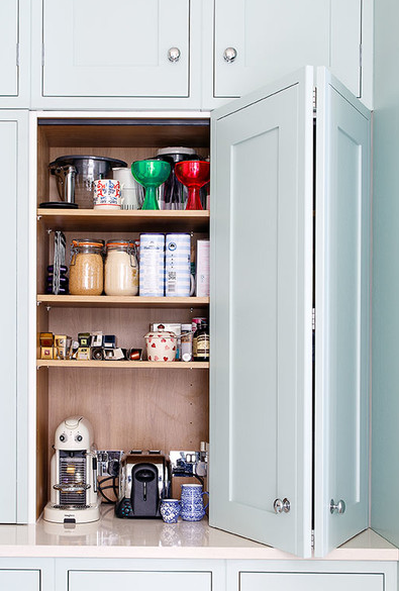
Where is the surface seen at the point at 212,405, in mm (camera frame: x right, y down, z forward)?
(34, 290, 1979)

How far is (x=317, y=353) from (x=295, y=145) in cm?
47

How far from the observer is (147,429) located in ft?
7.57

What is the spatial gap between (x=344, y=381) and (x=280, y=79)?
737 millimetres

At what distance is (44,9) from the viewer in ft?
6.44

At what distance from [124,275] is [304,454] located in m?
0.72

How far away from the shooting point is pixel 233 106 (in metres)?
1.93

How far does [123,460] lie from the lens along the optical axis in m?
2.20

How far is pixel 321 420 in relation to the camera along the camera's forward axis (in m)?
1.72

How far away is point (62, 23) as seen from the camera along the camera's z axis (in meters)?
1.96

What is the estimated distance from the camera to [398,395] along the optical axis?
5.89 feet

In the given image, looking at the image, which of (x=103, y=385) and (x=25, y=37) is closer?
(x=25, y=37)

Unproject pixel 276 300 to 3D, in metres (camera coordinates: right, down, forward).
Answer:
(0.18, 0.01, 1.78)

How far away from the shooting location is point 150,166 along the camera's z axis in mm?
2070

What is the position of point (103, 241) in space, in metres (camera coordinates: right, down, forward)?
(-0.29, -0.16, 2.28)

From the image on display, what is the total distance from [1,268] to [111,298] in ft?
0.99

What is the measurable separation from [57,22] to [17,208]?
0.50 meters

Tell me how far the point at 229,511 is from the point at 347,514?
292 millimetres

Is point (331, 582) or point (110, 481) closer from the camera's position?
point (331, 582)

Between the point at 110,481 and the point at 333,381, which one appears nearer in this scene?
the point at 333,381

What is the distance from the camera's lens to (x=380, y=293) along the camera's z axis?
1935mm
